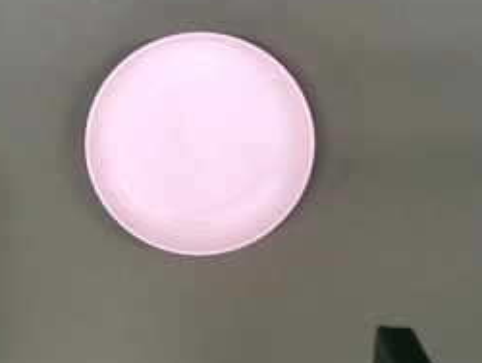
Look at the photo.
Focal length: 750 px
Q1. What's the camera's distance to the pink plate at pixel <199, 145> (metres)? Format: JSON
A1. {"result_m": 0.671}

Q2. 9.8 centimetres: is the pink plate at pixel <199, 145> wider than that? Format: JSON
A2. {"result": true}

